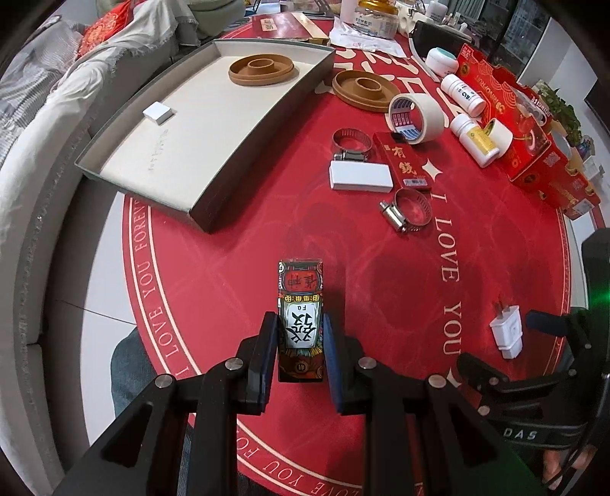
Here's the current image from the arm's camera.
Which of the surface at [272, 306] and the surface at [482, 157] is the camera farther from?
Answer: The surface at [482, 157].
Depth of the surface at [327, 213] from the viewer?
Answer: 17.1 cm.
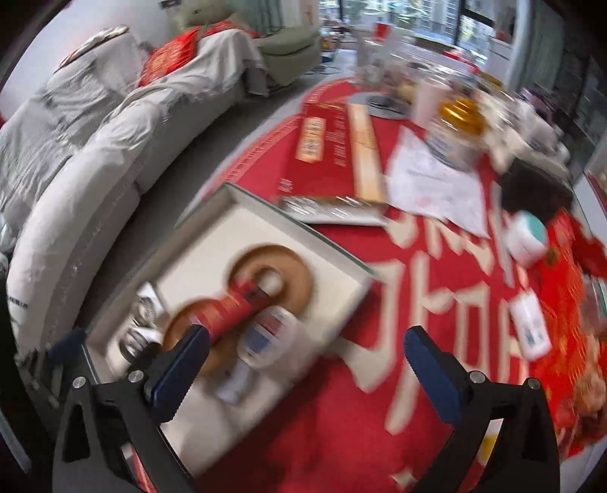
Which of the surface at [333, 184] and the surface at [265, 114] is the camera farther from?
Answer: The surface at [265, 114].
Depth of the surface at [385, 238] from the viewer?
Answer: 25.1 cm.
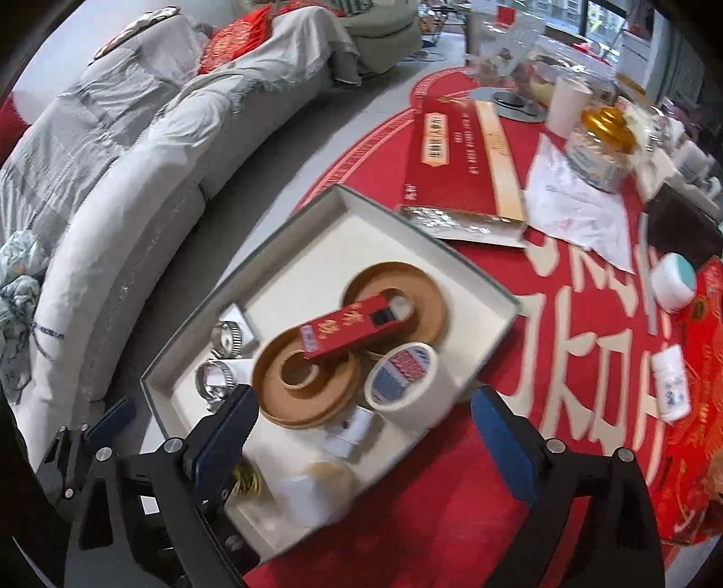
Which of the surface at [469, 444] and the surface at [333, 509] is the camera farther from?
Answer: The surface at [469, 444].
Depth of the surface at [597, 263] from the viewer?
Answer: 21.6 cm.
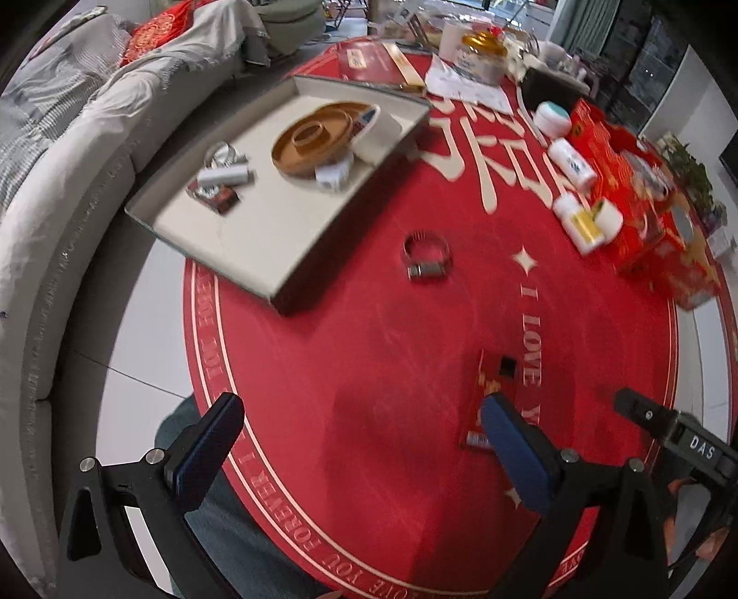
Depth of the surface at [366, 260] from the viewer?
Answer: 21.3 cm.
